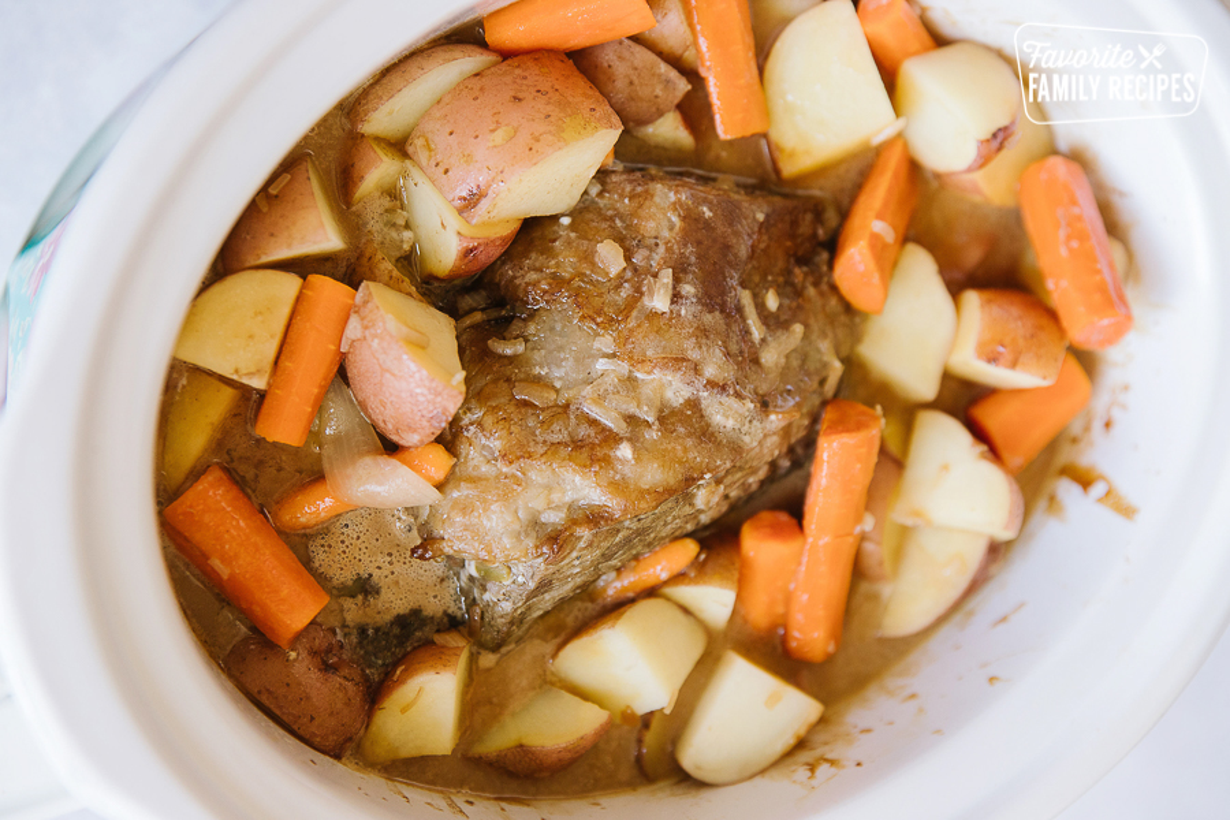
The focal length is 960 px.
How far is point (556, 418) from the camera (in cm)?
24.1
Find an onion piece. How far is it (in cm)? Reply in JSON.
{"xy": [364, 459], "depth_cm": 23.7}
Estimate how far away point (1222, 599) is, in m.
0.264
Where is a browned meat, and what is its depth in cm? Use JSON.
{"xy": [633, 380], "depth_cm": 24.6}
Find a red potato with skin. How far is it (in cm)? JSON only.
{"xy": [515, 140], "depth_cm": 22.4}
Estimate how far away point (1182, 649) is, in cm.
26.5
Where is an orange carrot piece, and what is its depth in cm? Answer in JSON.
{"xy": [832, 528], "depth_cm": 28.8}
